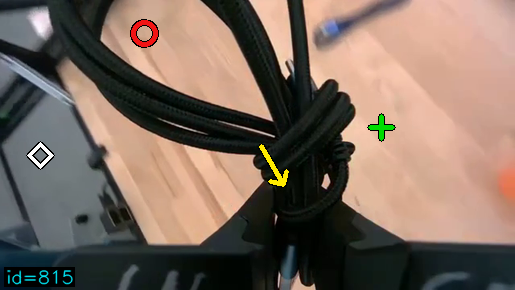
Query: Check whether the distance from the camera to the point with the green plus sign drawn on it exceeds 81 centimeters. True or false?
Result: False
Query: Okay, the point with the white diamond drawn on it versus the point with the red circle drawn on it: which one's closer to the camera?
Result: The point with the red circle drawn on it
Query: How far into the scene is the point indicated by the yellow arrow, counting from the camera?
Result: Approx. 8.5 centimeters
